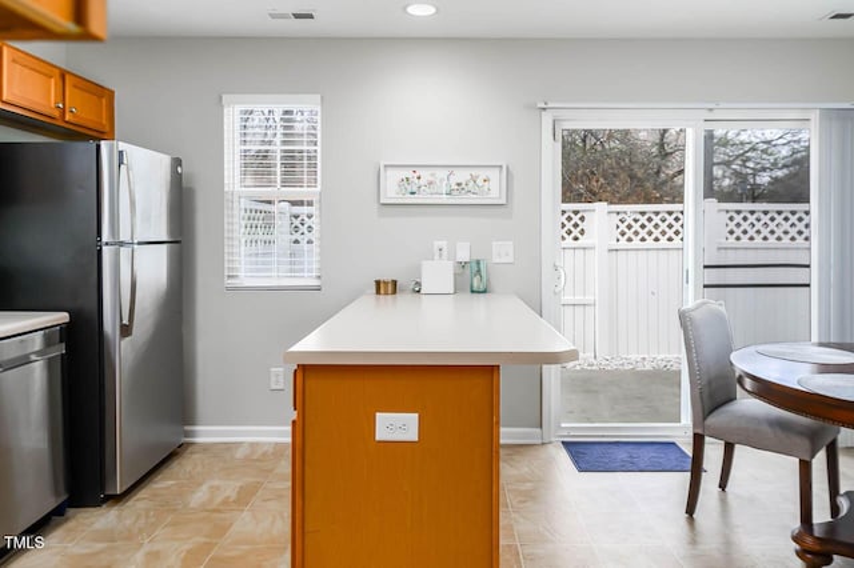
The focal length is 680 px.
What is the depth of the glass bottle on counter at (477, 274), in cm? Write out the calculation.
Opposite edges: (477, 259), (479, 293)
Physical size: about 20.0 cm
Size in pixels = sqrt((479 - 477)^2 + (293 - 259)^2) = 34 px
Depth = focal length * physical size / size in pixels = 680 * 20.0 / 34 = 400.0 cm
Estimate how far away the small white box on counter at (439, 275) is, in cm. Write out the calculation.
Opposite edges: (420, 279), (455, 279)
Physical size: about 19.8 cm
Size in pixels = 455 - 420 = 35 px
Depth = focal length * physical size / size in pixels = 680 * 19.8 / 35 = 384.7 cm
